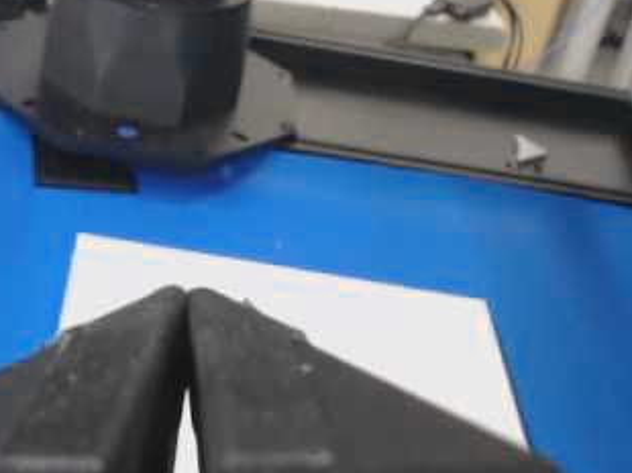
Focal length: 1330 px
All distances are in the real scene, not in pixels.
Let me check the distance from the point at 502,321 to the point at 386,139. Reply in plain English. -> Roughly 181 millimetres.
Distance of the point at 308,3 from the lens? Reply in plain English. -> Roughly 1069 millimetres.
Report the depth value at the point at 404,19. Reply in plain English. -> Depth: 1080 millimetres.
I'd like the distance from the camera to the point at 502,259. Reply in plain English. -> About 698 millimetres from the camera.
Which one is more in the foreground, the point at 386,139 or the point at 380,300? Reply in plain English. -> The closer one is the point at 380,300.
